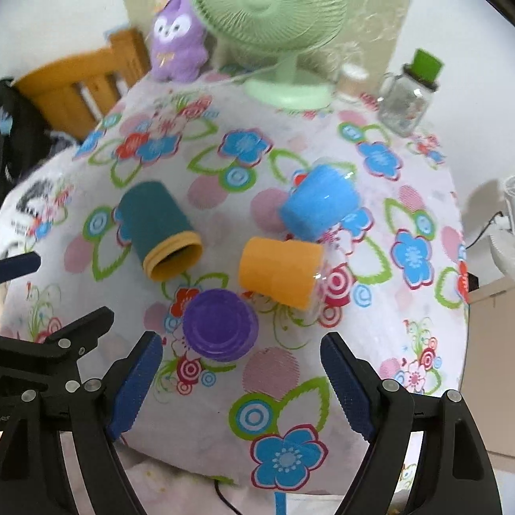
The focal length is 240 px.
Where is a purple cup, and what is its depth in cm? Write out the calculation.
Position in the image: (219, 324)
Opposite edges: (196, 351), (242, 300)
Apparent size = sqrt((242 - 196)^2 + (351 - 300)^2) = 69 px
True size: about 5.3 cm
Distance = focal length * true size / apparent size = 240 * 5.3 / 69 = 18.4 cm
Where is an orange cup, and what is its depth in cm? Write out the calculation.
Position in the image: (281, 270)
Opposite edges: (241, 257), (321, 280)
Apparent size = sqrt((321 - 241)^2 + (280 - 257)^2) = 83 px
True size: about 7.6 cm
Distance = focal length * true size / apparent size = 240 * 7.6 / 83 = 22.0 cm
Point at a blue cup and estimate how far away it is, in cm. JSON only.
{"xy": [325, 197], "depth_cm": 23.5}
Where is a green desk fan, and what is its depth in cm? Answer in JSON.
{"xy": [294, 84], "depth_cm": 35.6}
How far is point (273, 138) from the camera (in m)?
0.34
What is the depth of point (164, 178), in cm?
31.8
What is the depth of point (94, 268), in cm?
28.0
